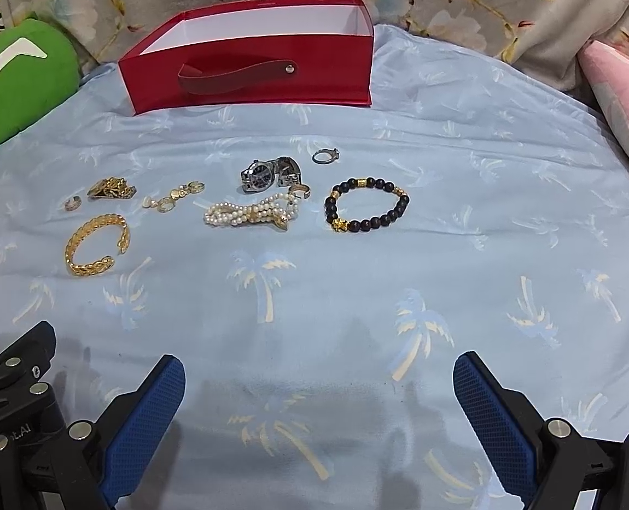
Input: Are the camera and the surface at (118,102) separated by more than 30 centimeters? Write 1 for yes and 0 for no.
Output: 1
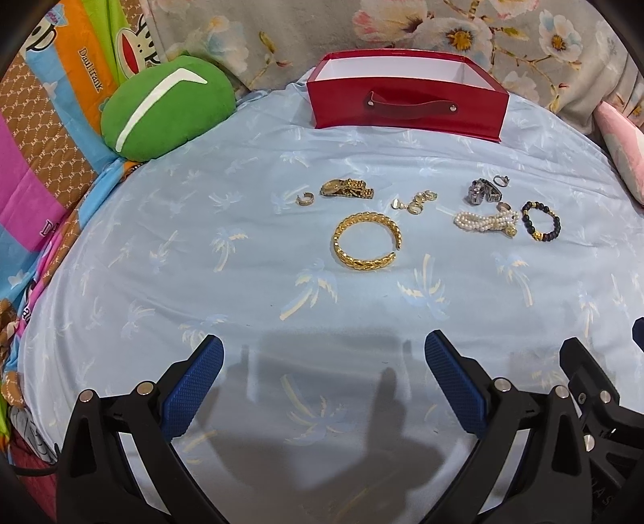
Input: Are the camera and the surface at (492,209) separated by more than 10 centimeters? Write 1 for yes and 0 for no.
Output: 1
